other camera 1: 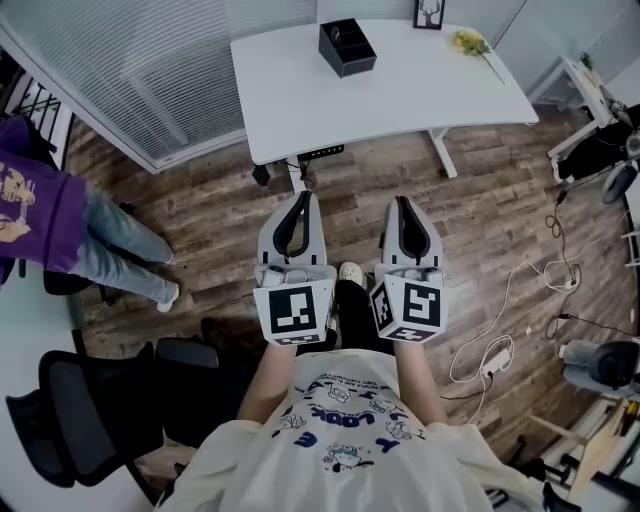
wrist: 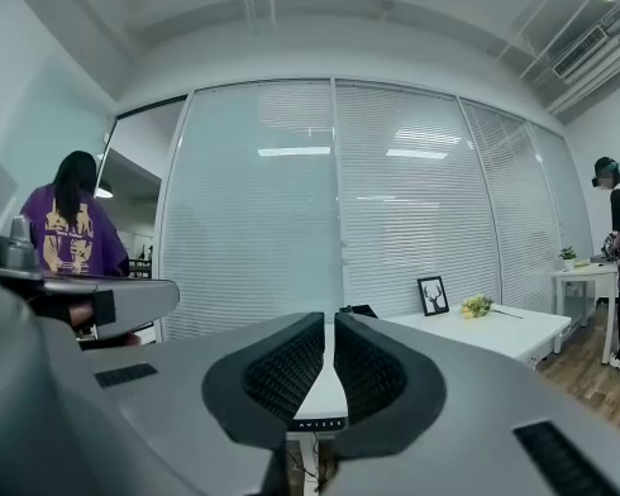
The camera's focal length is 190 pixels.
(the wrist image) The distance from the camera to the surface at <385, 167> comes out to 107.4cm.
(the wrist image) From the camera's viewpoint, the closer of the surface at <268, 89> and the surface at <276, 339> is the surface at <276, 339>.
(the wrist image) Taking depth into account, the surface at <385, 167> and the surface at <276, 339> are 123.2cm apart.
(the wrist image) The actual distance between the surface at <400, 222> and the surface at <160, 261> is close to 151.8cm.
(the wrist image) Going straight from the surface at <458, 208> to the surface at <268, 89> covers 163.9cm.
